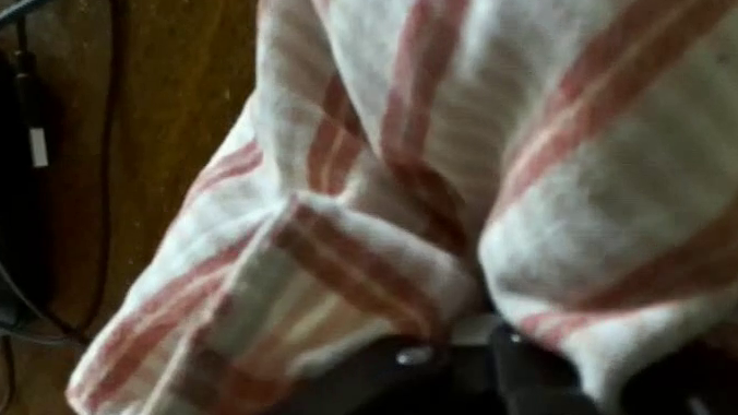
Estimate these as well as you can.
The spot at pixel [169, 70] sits 239 mm from the camera.
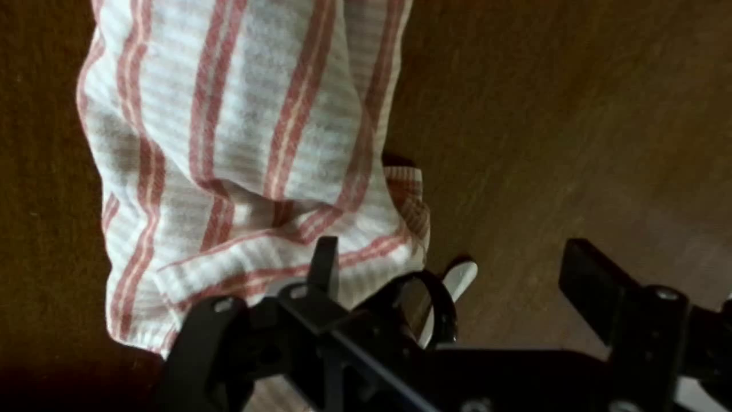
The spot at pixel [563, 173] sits 278 mm from the camera.
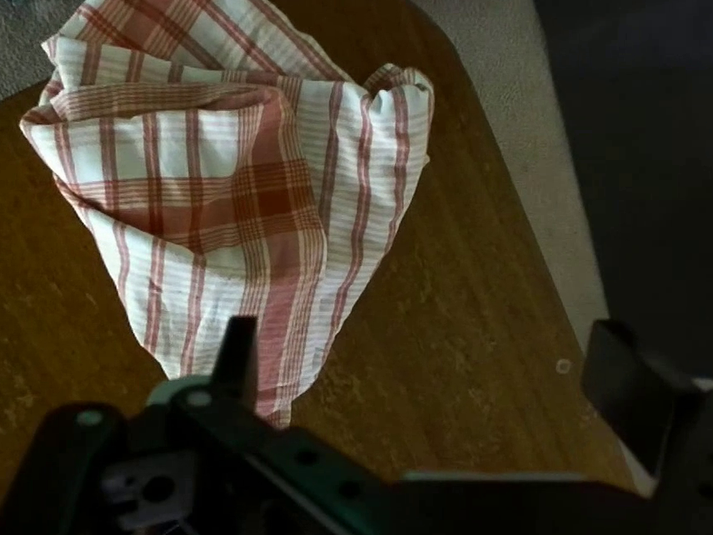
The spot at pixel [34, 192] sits 437 mm from the camera.
